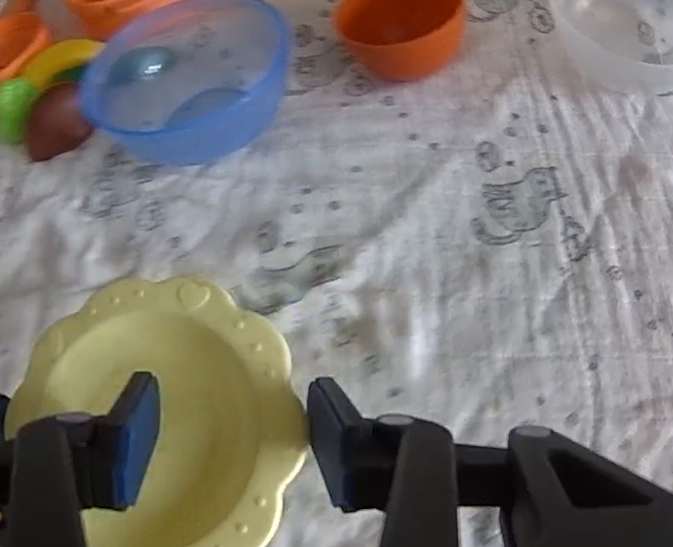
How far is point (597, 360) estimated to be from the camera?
0.720 ft

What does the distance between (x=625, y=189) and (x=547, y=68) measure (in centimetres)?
7.9

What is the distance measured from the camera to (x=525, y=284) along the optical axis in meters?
0.24

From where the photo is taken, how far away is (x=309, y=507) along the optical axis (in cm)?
20.9

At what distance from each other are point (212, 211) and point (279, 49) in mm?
81

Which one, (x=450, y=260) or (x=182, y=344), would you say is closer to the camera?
(x=182, y=344)

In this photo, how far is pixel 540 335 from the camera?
229 millimetres

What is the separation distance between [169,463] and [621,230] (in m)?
0.20

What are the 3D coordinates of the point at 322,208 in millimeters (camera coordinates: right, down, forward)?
(-6, -28, 273)

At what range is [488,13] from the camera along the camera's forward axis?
1.037 ft

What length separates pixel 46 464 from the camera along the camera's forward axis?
7.5 centimetres

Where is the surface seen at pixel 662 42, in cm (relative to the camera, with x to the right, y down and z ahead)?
(18.0, -11.8, 28.9)

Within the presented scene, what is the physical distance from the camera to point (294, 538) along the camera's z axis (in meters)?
0.20

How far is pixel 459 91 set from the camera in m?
0.29

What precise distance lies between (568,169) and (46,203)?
0.26 m

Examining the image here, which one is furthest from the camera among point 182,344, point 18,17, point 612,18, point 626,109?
point 18,17

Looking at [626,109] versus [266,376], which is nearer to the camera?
[266,376]

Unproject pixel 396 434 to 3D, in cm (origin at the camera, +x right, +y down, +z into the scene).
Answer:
(1.0, 2.6, 10.2)

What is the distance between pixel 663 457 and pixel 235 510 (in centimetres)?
15.2

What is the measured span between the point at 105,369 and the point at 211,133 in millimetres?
134

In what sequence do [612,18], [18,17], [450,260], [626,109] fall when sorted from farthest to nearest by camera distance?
[18,17]
[612,18]
[626,109]
[450,260]

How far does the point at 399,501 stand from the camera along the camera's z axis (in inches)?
2.97

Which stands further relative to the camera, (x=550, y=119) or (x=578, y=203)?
(x=550, y=119)
